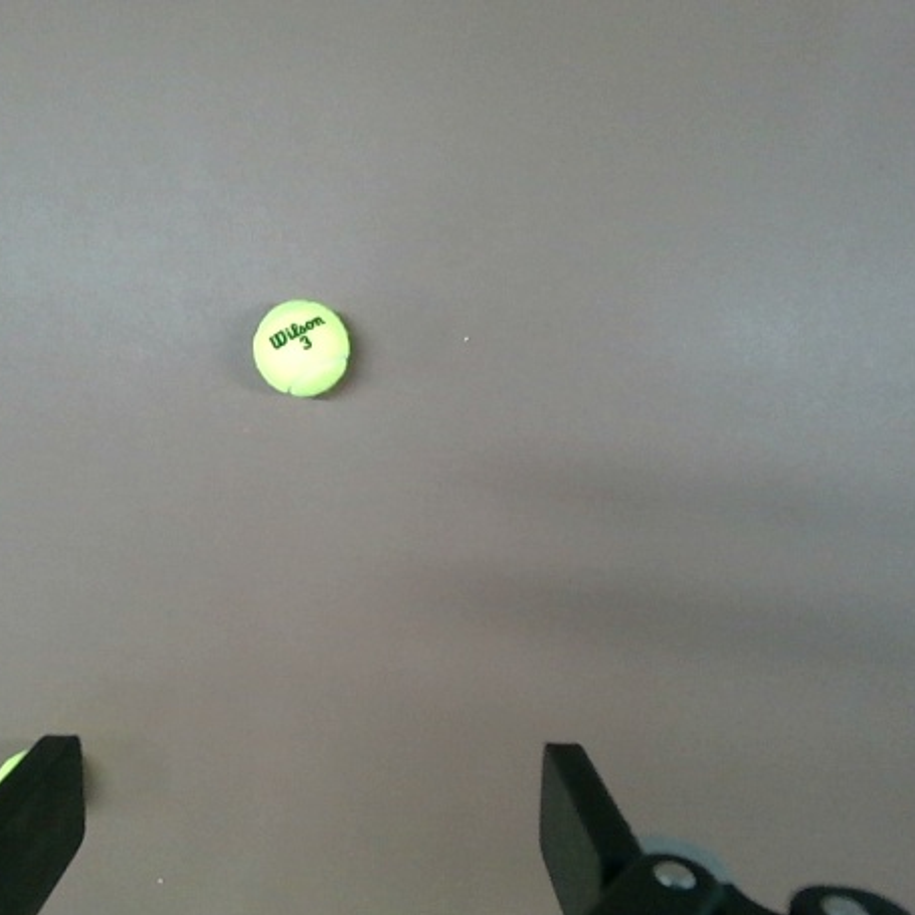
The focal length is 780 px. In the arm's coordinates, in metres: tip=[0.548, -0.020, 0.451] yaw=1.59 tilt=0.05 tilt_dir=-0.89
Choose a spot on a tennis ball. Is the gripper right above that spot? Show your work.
Tennis ball: pixel (300, 342)
Spot straight below the gripper: (374, 499)
Offset right in the image ≈ -0.047 m
Offset up in the image ≈ 0.119 m
Image right, in the arm's axes = (cos(yaw), sin(yaw)) = (cos(1.59), sin(1.59)) = (-0.019, 1.000)
Image up, in the arm's axes = (-sin(yaw), cos(yaw)) = (-1.000, -0.019)
Move = offset right × image right + offset up × image up = -0.047 × (-0.019, 1.000) + 0.119 × (-1.000, -0.019) = (-0.118, -0.049) m
Target = tip + move = (0.548, -0.020) + (-0.118, -0.049) = (0.430, -0.069) m
Distance to move = √((-0.118)² + (-0.049)²) = 0.128 m
Lined up (within 0.02 m)? 0.128 ≥ 0.02, so no
